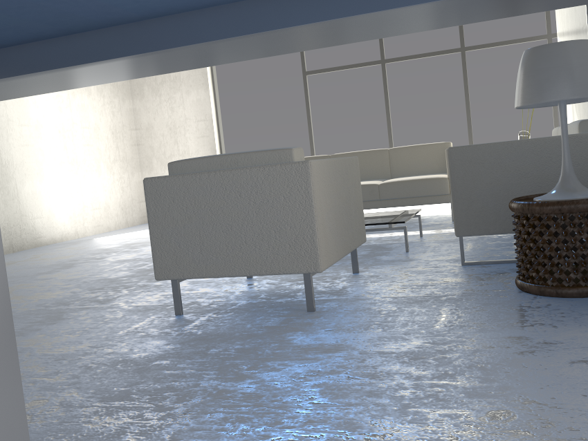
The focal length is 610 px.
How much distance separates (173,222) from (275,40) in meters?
1.96

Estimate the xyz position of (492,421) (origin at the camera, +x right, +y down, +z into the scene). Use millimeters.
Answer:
(418, 423, 1286)

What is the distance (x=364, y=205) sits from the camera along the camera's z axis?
203 inches

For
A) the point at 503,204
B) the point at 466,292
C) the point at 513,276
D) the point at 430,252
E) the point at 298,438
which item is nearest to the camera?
the point at 298,438

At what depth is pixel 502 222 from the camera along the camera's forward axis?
9.47 feet

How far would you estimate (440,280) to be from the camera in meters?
2.74

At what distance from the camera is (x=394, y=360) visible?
174 cm

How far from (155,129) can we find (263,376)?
280 inches

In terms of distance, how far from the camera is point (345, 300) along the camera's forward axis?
8.40ft

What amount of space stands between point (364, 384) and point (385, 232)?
3162mm

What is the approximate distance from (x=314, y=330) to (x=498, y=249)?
64.8 inches

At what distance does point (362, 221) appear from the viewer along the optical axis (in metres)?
3.05

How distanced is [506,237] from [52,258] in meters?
3.83

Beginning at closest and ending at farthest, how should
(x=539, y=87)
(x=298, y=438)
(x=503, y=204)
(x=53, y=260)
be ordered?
(x=298, y=438) → (x=539, y=87) → (x=503, y=204) → (x=53, y=260)

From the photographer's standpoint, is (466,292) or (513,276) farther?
(513,276)

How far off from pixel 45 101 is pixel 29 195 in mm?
1112

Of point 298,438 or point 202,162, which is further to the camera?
point 202,162

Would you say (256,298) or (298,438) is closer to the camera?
(298,438)

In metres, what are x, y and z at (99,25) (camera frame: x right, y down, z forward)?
(-0.21, -0.22, 0.68)

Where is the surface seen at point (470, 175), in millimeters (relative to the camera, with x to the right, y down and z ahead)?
(844, -217, 2909)

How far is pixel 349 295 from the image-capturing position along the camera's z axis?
2.64 metres

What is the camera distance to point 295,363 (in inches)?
71.4

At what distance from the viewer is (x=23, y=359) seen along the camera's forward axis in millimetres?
2213
